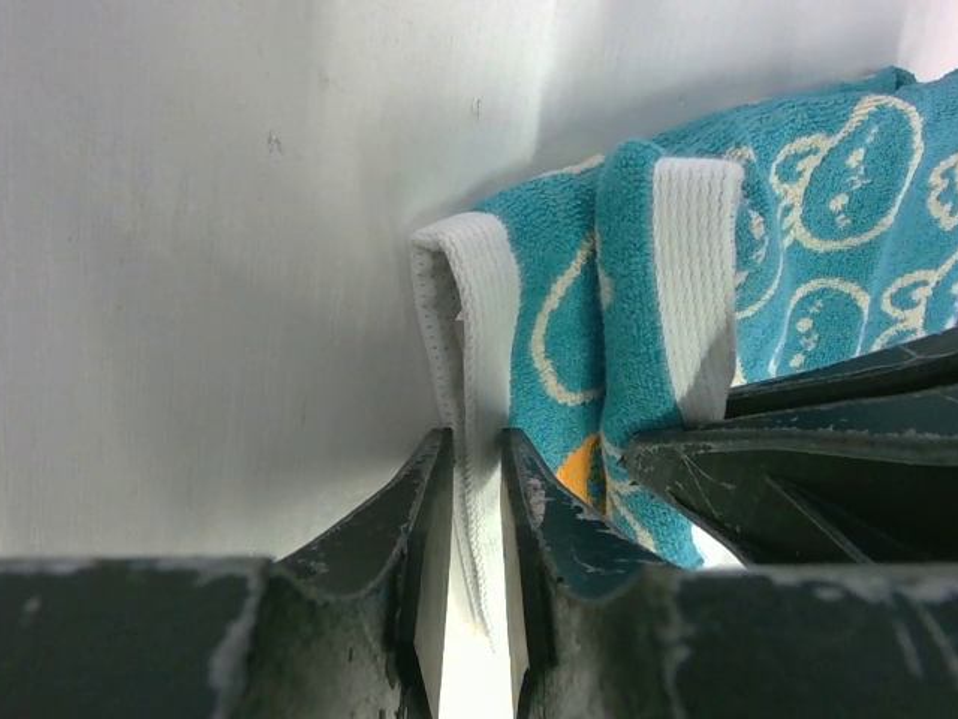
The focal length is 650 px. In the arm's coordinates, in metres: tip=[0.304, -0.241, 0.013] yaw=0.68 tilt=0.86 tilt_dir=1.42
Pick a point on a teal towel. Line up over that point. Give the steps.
Teal towel: at (797, 225)
Where the gripper would land: (463, 436)
Error right in the image ≈ 0.117 m
Error up in the image ≈ 0.039 m
Image right, in the arm's axes = (cos(yaw), sin(yaw)) = (cos(0.68), sin(0.68)) = (0.778, 0.629)
Image up, in the arm's axes = (-sin(yaw), cos(yaw)) = (-0.629, 0.778)
Move = error right × image right + error up × image up = 0.117 × (0.778, 0.629) + 0.039 × (-0.629, 0.778) = (0.066, 0.104) m
Goal = tip + move = (0.304, -0.241) + (0.066, 0.104) = (0.370, -0.137) m
Distance to move = √(0.066² + 0.104²) = 0.123 m
Already lined up (within 0.02 m)? 0.123 ≥ 0.02, so no
